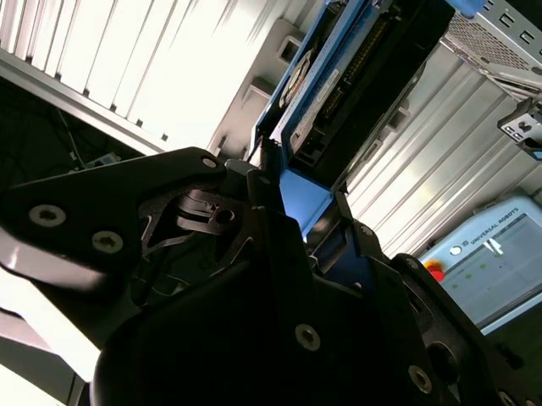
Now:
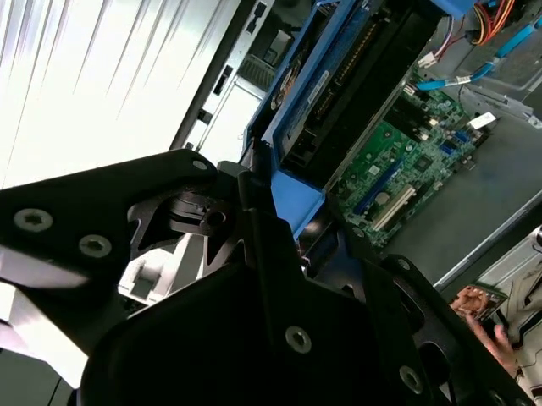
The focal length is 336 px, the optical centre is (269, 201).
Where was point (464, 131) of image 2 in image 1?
out of view
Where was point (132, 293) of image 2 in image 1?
hidden
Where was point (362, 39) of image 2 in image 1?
moved
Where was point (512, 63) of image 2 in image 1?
out of view
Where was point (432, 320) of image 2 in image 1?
on the gripper
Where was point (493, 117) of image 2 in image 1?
out of view
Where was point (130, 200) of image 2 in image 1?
on the gripper
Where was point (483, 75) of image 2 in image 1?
out of view
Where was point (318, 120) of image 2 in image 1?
moved
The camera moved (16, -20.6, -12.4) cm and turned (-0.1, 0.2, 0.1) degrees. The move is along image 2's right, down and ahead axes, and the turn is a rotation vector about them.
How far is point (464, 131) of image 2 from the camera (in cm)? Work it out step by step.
In image 1: out of view, so can't triangulate
Estimated depth ≈ 45.1 cm
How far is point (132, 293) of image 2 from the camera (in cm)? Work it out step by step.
In image 1: hidden, so can't triangulate
Estimated depth ≈ 59.4 cm
